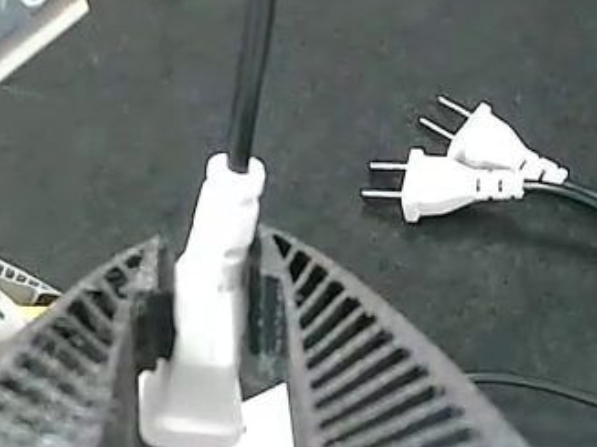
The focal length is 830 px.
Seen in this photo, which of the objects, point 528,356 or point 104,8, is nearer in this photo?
point 528,356

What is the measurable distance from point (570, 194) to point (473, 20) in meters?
0.10

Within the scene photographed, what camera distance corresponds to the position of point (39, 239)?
0.29 metres

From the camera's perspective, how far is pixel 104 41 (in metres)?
0.35

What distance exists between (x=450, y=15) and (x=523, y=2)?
31 millimetres

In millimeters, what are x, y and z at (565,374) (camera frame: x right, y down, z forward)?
(78, 44, 252)

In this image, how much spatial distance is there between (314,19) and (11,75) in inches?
5.12

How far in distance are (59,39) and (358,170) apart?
14.9 cm

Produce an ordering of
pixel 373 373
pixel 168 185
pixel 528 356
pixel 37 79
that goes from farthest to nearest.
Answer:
1. pixel 37 79
2. pixel 168 185
3. pixel 528 356
4. pixel 373 373

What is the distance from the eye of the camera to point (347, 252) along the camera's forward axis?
0.28 metres

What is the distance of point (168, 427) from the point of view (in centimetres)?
13.1

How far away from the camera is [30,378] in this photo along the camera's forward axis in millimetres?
99

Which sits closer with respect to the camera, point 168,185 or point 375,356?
point 375,356

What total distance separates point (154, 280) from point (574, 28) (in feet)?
0.86

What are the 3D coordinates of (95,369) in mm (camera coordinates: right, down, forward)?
(-25, 18, 102)

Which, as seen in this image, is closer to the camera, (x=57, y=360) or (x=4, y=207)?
(x=57, y=360)

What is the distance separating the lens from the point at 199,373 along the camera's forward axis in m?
0.13

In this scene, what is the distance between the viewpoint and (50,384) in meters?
0.10

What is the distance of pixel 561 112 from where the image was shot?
0.31 metres

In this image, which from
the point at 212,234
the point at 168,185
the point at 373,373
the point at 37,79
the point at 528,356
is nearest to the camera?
the point at 373,373

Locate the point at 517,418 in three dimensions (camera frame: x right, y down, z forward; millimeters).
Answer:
(62, 55, 245)

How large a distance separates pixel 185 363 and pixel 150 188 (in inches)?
6.99

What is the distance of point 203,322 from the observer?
0.13m
